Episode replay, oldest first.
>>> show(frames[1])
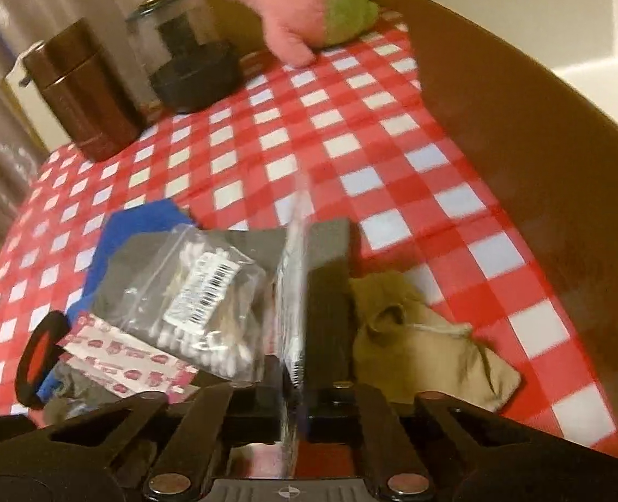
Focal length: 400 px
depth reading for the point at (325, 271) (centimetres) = 23.5
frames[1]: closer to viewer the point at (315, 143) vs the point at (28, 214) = point at (315, 143)
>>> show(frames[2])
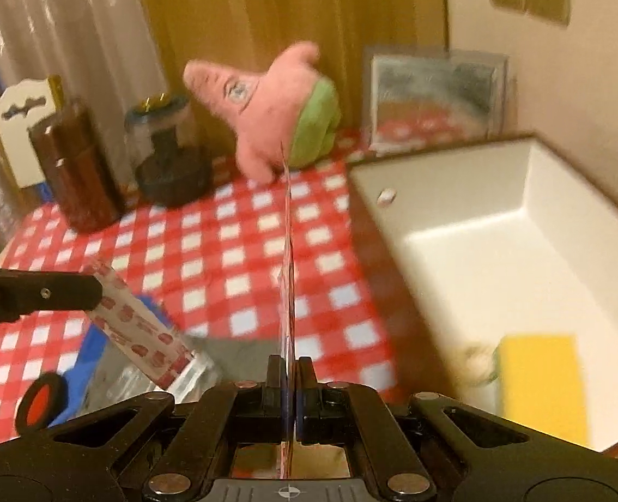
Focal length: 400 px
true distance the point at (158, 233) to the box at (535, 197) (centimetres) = 51.6
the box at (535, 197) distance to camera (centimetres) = 45.0
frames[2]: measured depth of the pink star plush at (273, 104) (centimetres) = 55.3
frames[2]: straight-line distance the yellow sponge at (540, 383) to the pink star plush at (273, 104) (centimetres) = 48.0
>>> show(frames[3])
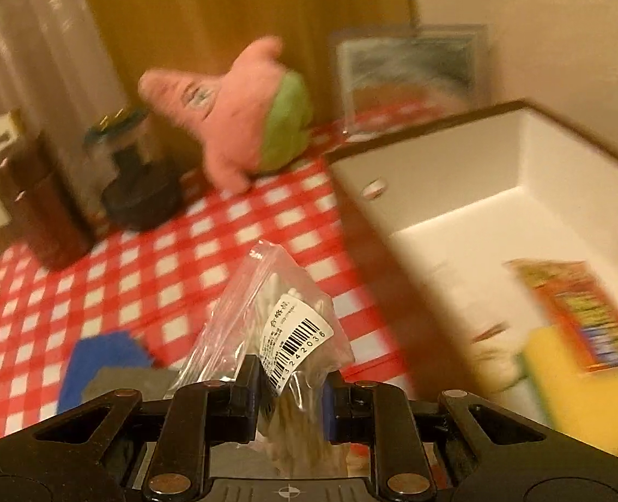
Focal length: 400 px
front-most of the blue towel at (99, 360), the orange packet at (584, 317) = orange packet
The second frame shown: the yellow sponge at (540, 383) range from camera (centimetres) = 26.5
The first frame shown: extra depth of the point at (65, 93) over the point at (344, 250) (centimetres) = 18.6
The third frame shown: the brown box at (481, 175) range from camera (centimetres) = 42.2
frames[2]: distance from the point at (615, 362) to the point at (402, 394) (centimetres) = 22.3
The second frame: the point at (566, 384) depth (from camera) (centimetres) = 25.9
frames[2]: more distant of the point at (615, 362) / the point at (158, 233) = point at (158, 233)
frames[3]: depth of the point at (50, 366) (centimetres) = 38.4
